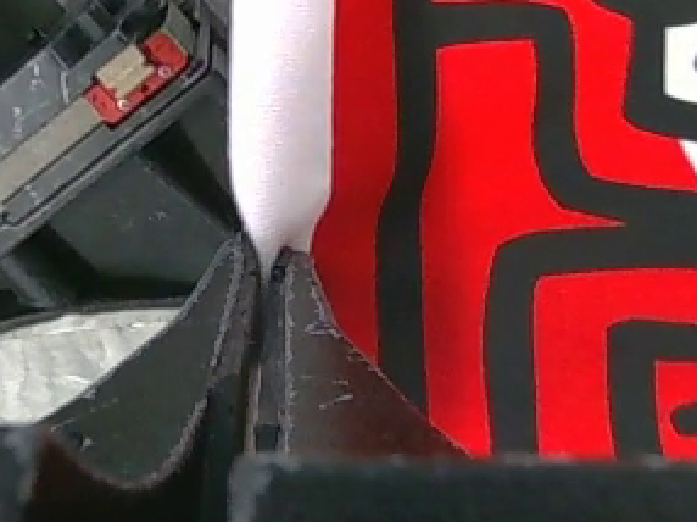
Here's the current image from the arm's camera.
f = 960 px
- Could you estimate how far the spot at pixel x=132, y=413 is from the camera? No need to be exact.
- Approx. 8 cm.
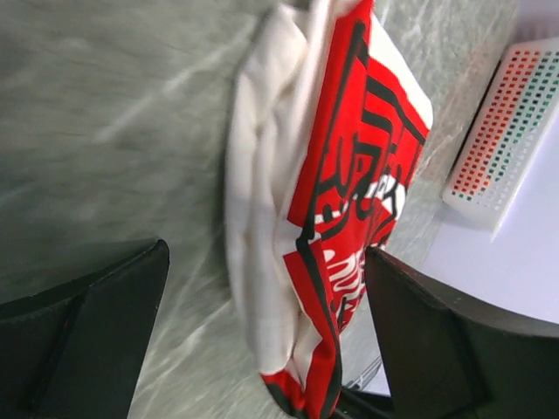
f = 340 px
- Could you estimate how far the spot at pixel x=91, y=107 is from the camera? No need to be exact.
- Approx. 11 cm.
